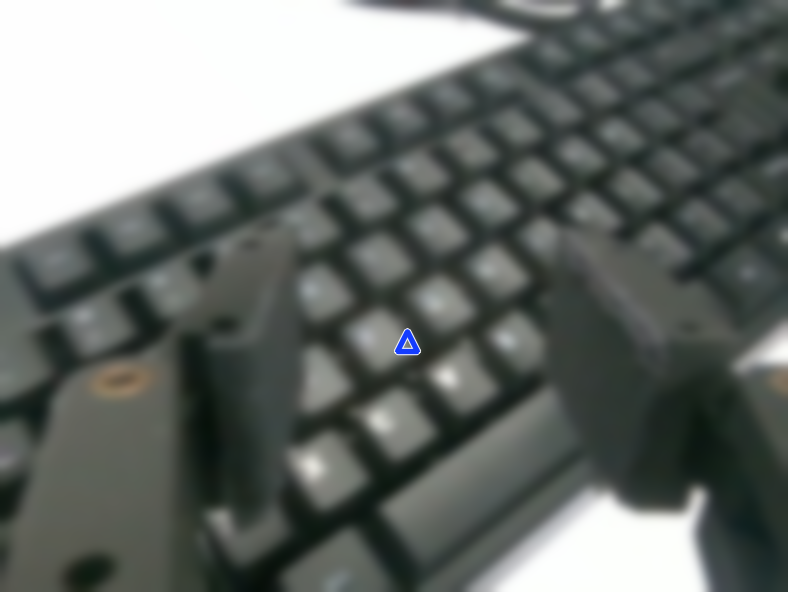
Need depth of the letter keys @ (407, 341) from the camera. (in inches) 6.0
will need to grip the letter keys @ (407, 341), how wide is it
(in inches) 0.5
